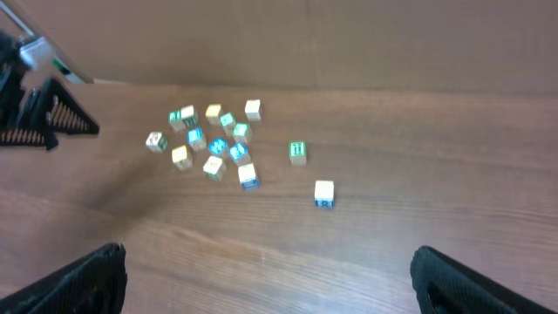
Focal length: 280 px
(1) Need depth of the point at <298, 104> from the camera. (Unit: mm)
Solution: 629mm
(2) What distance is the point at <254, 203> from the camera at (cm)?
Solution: 50.6cm
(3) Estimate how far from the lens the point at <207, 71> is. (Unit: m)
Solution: 0.715m
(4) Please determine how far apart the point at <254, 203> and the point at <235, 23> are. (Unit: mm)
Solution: 363mm
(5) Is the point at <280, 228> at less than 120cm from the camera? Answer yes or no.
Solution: Yes
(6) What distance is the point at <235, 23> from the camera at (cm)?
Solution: 57.4cm
